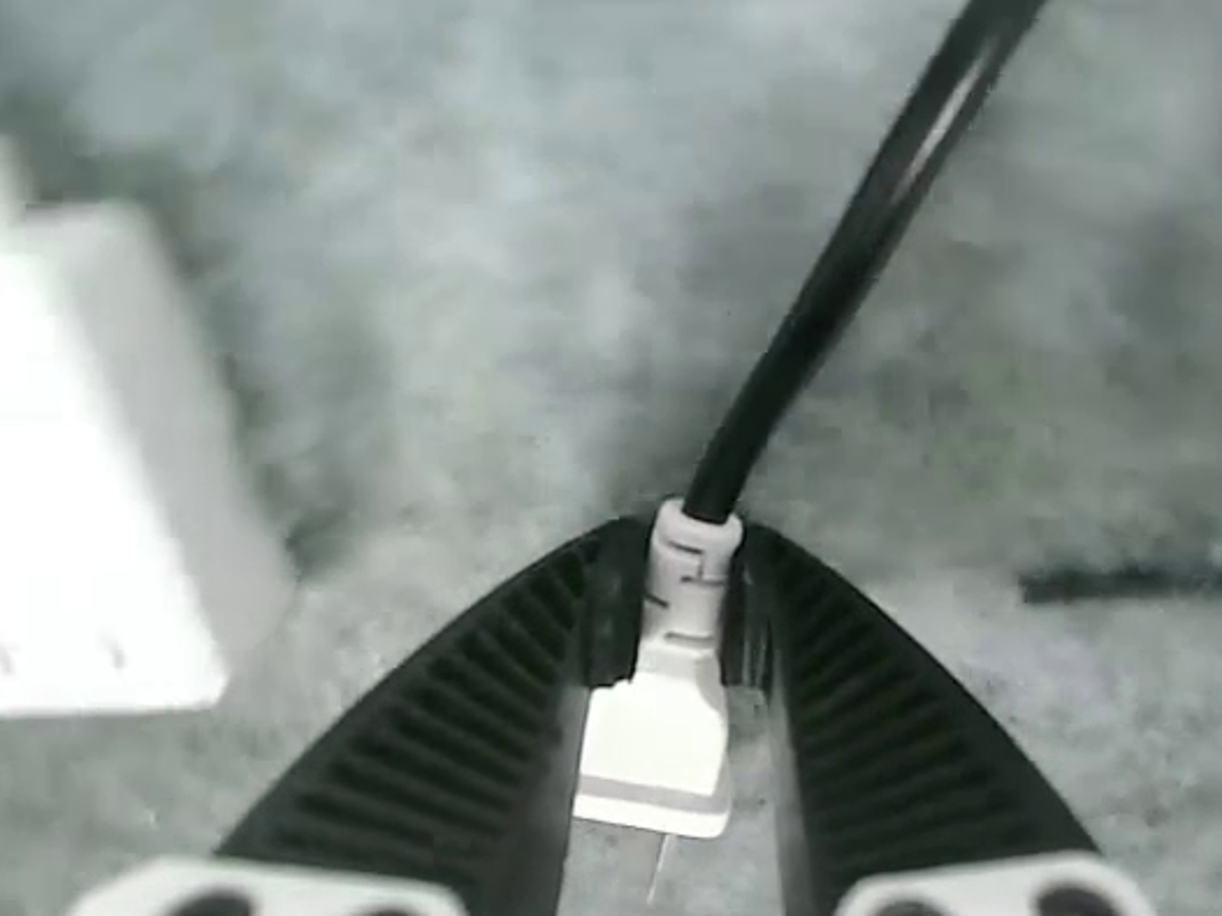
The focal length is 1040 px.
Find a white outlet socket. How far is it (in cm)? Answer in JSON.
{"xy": [93, 483], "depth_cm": 9.4}
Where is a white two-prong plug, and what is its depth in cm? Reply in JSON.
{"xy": [655, 727], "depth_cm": 12.0}
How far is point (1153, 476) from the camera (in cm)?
11.5
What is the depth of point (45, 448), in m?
0.093
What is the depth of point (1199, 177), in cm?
10.0
